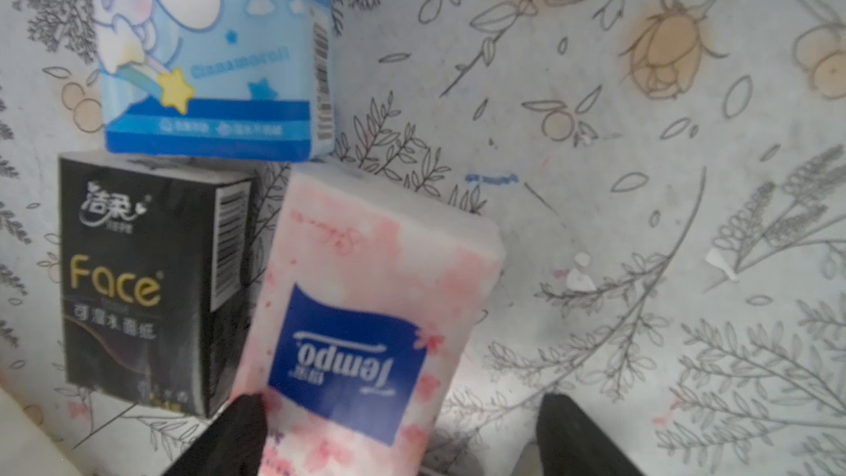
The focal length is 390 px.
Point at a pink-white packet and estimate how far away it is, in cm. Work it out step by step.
Pixel: (385, 264)
Endpoints: (256, 305), (450, 380)
Apparent size = √((450 - 256)² + (380 - 305)²) = 208 px
True size ≈ 4.8 cm
Distance = focal length × true size / apparent size = 390 × 4.8 / 208 = 9.0 cm
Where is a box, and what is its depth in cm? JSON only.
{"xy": [153, 215], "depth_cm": 9.8}
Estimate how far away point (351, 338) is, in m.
0.090
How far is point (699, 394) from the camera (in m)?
0.108
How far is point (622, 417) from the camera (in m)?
0.112
